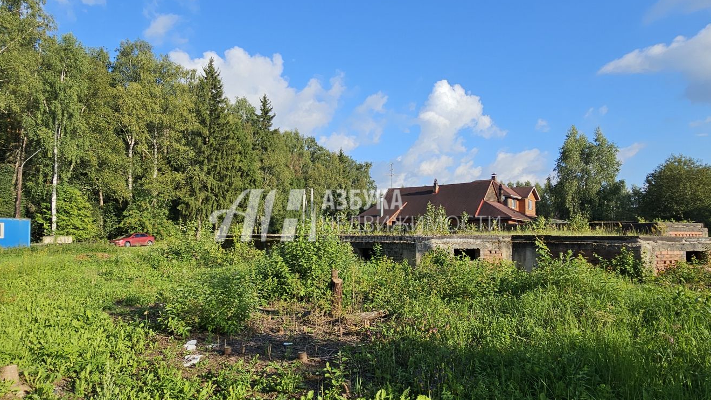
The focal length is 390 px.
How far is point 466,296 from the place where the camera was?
5.91 meters

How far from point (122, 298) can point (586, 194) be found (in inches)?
1320

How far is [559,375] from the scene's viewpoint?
3.06 meters

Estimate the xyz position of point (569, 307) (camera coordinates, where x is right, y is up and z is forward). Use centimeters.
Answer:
(257, -130, 466)

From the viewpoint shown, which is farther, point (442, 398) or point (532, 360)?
point (532, 360)

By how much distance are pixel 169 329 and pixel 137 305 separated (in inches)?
72.1

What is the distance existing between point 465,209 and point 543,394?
2940cm

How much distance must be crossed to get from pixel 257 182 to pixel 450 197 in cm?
1611

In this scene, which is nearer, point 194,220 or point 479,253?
point 479,253

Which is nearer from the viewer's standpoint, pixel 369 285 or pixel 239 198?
pixel 369 285

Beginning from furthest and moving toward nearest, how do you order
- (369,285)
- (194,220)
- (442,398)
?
1. (194,220)
2. (369,285)
3. (442,398)

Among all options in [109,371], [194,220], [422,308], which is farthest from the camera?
[194,220]

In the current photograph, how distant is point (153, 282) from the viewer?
8.15 metres

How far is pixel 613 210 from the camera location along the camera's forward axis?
101 ft

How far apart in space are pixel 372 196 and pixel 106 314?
1687 inches

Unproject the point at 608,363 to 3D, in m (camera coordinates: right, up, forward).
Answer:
(2.05, -1.33, 3.13)

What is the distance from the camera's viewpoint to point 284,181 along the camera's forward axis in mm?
36998

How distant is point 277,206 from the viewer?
33268 millimetres

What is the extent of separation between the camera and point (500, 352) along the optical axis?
3584 millimetres

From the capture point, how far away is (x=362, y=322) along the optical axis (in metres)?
5.25

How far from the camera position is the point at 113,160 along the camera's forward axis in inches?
1006

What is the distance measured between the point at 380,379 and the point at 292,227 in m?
7.66

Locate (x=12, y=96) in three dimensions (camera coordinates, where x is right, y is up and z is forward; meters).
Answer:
(-19.45, 5.80, 22.32)
